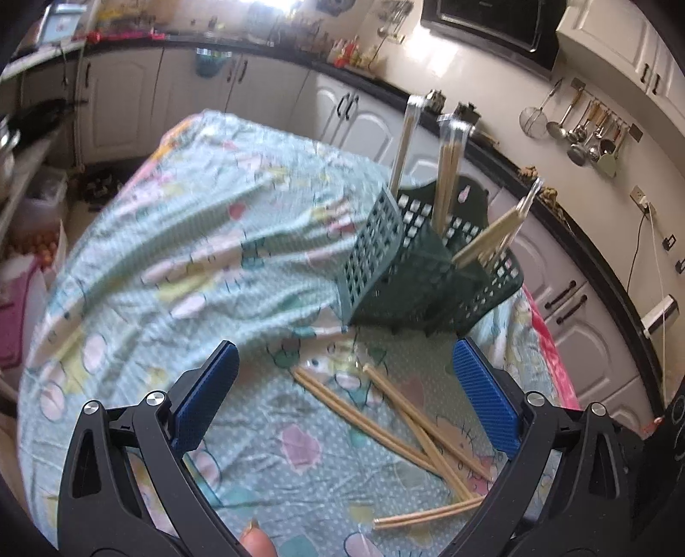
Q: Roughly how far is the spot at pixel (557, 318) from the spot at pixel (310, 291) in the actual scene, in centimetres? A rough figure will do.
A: About 77 centimetres.
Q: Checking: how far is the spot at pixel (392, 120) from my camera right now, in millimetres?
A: About 903 millimetres.
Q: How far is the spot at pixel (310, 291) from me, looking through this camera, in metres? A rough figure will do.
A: About 0.26 metres.
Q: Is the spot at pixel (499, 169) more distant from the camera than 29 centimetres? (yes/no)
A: Yes.
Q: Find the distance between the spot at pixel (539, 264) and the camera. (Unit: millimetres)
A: About 623 millimetres.
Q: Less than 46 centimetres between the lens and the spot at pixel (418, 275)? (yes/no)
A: Yes.
